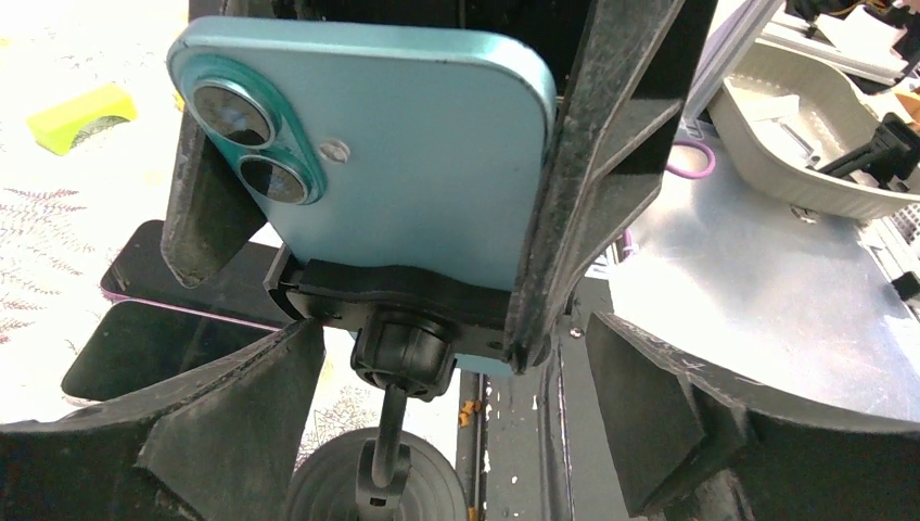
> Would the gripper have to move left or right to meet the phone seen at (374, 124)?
left
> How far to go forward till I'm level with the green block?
245 mm
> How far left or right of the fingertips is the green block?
327 mm left
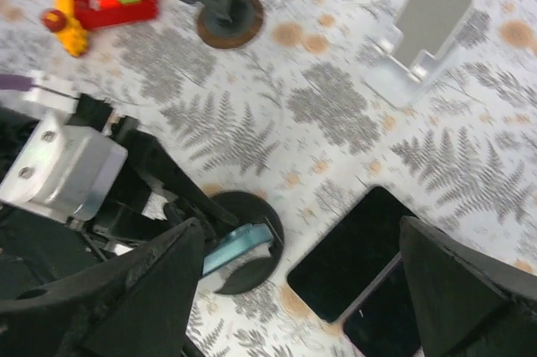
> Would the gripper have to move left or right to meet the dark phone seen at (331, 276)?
right
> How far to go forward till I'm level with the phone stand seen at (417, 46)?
277 mm
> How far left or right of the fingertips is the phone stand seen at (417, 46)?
120 mm right
